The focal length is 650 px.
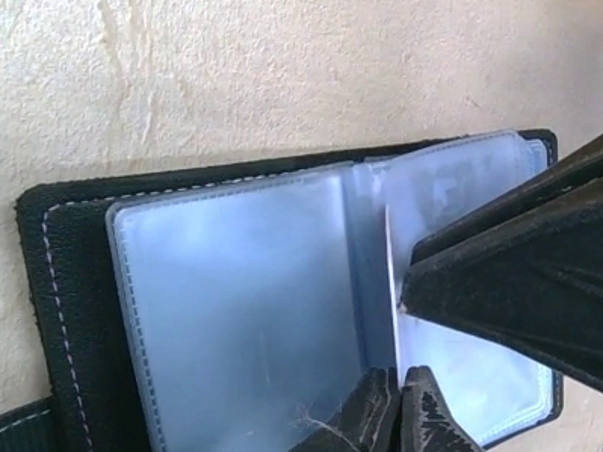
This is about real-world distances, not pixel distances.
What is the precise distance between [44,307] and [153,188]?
0.102ft

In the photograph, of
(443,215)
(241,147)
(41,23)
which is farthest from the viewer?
(443,215)

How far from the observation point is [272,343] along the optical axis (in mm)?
155

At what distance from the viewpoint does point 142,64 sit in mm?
145

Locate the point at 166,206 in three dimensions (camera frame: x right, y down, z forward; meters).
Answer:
(-0.026, -0.004, 0.139)

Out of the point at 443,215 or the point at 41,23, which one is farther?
the point at 443,215

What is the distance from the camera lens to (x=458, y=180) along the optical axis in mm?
179

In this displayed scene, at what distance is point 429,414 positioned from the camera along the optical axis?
10.4 centimetres

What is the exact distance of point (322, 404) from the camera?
0.535 ft

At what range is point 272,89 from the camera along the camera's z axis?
0.160m

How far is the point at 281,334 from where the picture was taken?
6.13 inches

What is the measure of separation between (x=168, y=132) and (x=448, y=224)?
0.077m

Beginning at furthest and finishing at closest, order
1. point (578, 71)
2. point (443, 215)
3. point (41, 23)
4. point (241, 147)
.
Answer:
point (578, 71)
point (443, 215)
point (241, 147)
point (41, 23)

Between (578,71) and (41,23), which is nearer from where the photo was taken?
(41,23)

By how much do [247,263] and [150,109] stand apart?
0.038m

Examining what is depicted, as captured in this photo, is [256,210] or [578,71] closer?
[256,210]

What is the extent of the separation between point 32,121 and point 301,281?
6.3 centimetres

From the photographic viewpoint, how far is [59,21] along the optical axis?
0.449ft

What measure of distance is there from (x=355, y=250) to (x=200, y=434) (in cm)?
5.6

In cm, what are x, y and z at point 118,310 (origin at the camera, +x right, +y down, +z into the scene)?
(-3.5, 1.7, 13.8)

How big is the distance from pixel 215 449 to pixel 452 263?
2.69 inches

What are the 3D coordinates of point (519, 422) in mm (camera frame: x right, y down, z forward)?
(73, 66, 205)

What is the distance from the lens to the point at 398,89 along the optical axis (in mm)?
179
